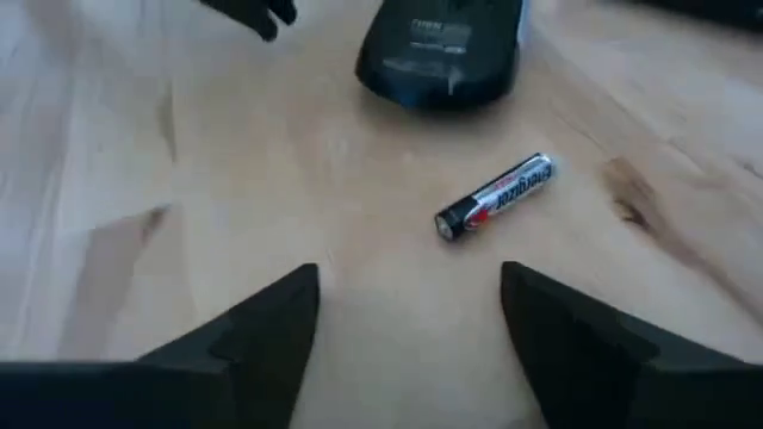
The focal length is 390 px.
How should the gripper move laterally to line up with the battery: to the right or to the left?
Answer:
Right
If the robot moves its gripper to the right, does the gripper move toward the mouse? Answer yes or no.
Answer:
Yes
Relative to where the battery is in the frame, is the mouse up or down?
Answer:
Up
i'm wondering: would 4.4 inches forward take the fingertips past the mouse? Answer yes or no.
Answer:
Yes
